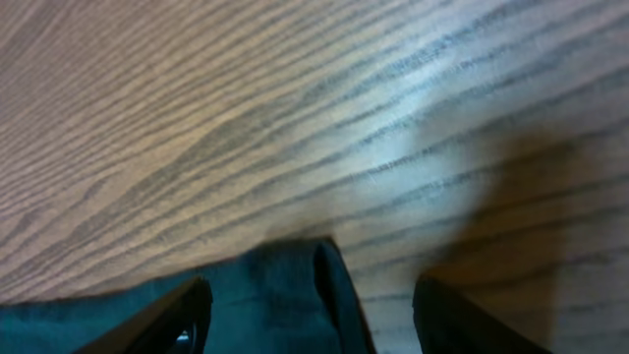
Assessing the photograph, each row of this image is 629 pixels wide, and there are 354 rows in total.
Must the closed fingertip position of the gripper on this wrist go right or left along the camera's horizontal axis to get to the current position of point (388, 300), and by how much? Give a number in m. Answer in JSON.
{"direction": "right", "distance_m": 0.025}

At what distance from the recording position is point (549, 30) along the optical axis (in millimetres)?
79

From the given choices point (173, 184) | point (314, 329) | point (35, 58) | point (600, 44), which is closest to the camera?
point (600, 44)

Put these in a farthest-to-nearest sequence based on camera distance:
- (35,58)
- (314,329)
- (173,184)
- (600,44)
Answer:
(35,58) > (173,184) > (314,329) > (600,44)

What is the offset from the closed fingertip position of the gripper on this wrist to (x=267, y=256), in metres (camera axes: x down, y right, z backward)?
(-0.004, -0.016, -0.026)

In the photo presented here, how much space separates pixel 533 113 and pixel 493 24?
0.026 meters

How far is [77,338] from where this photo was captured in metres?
0.181

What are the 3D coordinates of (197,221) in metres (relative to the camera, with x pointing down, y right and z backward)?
(0.020, -0.049, -0.135)

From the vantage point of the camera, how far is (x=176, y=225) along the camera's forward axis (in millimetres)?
140

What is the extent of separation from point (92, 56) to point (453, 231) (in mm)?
175

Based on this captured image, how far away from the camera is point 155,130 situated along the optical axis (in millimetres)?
140

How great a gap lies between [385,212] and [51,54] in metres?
0.189

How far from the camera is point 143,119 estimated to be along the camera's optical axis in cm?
14.2

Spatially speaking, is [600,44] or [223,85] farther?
[223,85]

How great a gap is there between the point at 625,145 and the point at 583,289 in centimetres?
3.8

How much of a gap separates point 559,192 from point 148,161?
0.497 ft

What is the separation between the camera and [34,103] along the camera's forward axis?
0.177 m

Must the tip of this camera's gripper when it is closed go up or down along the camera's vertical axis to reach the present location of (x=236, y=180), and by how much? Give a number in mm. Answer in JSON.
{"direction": "up", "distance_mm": 33}

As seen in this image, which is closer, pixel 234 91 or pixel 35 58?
pixel 234 91

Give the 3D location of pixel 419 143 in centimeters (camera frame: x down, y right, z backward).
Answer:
(-1.0, 3.2, -9.5)

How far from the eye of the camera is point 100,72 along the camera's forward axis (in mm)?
151

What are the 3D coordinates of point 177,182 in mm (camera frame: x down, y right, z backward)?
(3, -58, -137)

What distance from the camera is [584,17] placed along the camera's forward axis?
76mm

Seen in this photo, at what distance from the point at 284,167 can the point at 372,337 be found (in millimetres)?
66

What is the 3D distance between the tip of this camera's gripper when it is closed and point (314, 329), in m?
0.029

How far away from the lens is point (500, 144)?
86mm

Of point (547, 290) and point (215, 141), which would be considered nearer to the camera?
point (547, 290)
